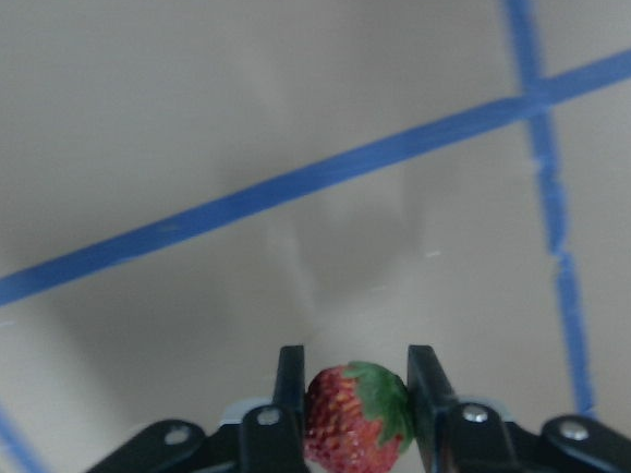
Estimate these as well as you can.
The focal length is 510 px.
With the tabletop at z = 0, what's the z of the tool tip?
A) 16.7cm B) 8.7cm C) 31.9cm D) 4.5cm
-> D
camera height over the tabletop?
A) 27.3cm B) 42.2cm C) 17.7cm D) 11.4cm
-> C
